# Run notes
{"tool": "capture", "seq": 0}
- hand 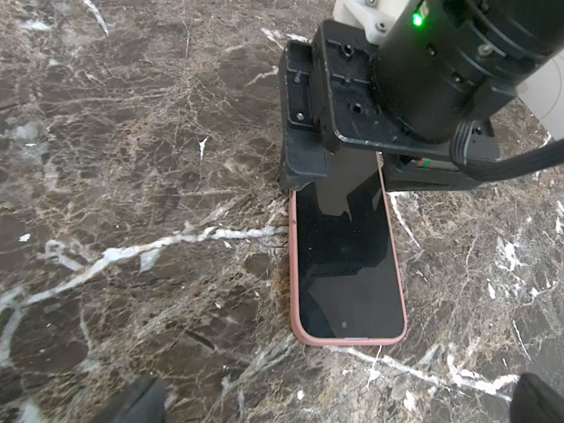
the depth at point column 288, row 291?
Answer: 213 mm
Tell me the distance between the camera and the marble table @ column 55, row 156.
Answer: 214 mm
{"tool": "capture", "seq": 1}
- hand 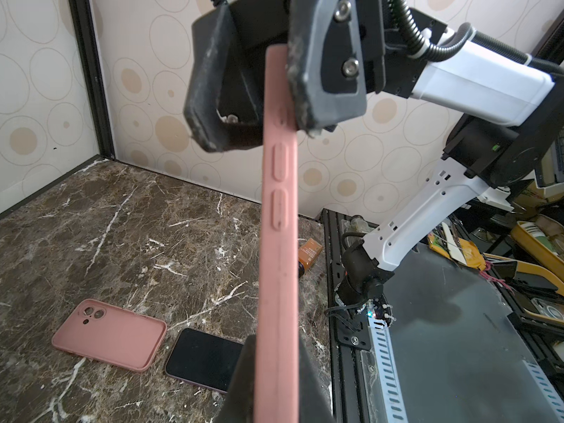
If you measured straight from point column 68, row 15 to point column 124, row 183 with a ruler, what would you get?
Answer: 376 mm
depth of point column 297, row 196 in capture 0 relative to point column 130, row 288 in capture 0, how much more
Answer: 42 mm
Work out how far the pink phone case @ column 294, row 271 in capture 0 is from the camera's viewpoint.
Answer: 215 mm
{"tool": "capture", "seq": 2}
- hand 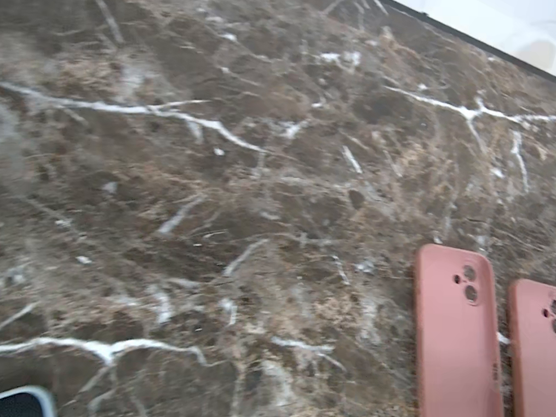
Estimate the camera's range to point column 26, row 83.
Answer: 266 mm
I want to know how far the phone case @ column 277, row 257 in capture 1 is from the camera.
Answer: 65 mm
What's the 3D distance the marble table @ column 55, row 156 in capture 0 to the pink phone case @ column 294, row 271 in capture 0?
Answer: 145 mm
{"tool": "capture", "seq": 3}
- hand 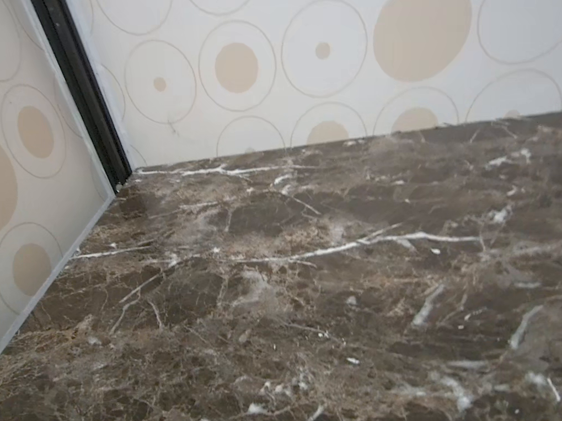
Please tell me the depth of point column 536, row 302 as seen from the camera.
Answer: 264 mm
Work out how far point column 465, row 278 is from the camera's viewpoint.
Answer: 287 mm
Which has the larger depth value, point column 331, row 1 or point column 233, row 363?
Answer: Point column 331, row 1
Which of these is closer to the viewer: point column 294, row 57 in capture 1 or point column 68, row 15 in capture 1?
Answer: Point column 294, row 57 in capture 1
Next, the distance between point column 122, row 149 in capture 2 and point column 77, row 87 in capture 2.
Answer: 54 mm
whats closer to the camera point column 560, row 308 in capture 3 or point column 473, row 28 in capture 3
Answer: Point column 560, row 308 in capture 3
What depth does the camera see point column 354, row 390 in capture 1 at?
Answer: 414 mm
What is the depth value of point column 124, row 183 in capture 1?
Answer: 629 mm
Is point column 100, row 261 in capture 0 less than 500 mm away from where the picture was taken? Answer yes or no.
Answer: Yes
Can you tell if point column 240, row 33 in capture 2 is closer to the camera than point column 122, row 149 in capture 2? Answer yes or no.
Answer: No
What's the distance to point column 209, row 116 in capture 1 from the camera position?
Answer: 82 mm
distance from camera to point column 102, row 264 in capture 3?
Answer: 359 mm
